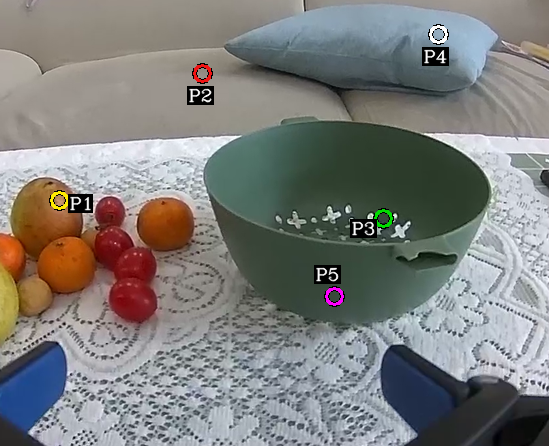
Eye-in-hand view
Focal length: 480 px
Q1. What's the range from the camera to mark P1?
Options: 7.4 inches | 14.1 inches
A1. 14.1 inches

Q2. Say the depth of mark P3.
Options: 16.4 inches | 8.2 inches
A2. 16.4 inches

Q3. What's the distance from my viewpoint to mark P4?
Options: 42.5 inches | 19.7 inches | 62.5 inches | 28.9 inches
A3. 28.9 inches

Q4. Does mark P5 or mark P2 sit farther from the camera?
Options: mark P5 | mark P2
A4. mark P2

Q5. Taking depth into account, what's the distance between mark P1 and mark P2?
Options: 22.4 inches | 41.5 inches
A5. 22.4 inches

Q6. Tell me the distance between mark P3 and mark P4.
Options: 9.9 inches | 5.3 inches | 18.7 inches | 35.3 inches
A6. 18.7 inches

